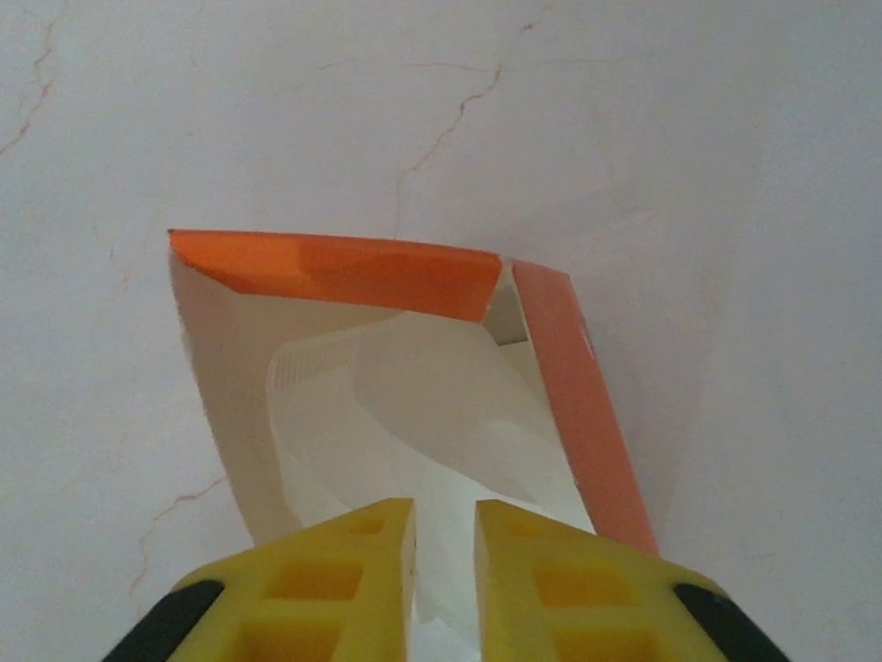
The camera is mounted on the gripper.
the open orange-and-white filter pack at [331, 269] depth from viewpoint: 3 in
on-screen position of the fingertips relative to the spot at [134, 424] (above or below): below
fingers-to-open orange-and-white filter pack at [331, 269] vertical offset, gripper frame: 2 in up
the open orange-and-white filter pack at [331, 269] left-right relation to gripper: left
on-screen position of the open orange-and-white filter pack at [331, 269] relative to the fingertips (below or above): above
